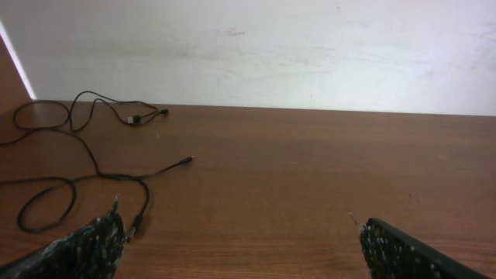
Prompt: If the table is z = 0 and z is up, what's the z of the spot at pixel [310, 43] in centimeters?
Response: around 15.5 cm

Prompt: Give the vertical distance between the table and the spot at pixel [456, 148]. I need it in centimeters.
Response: around 0.0 cm

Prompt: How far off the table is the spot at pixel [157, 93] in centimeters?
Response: around 2.4 cm

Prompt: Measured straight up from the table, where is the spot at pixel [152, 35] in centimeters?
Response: around 16.0 cm

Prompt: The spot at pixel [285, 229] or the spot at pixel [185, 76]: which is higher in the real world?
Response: the spot at pixel [185, 76]

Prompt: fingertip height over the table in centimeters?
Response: around 17.1 cm

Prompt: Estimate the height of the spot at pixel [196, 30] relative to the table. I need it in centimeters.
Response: around 17.4 cm

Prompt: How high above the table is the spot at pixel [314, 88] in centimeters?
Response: around 5.4 cm

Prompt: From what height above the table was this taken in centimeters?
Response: around 24.8 cm

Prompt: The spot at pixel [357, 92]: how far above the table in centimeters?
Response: around 4.9 cm

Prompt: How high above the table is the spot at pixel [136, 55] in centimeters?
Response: around 11.7 cm

